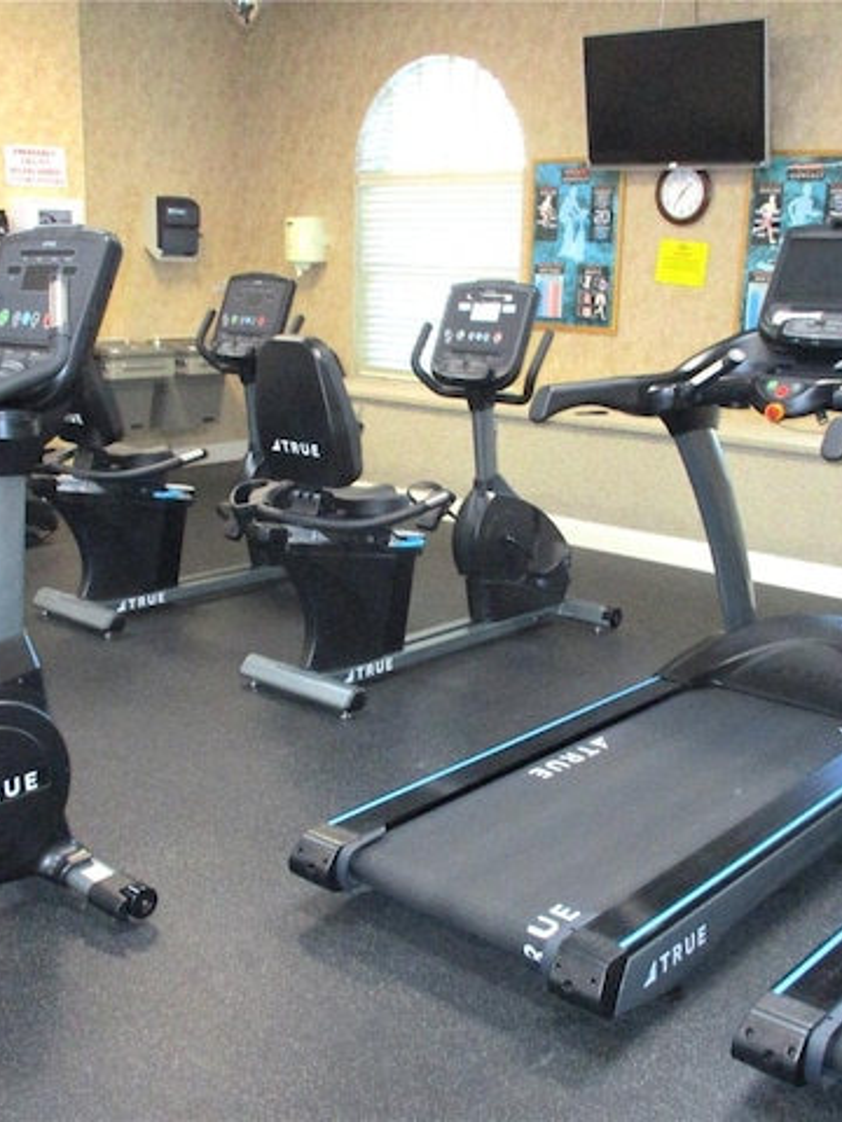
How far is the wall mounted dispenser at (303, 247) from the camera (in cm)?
745.7
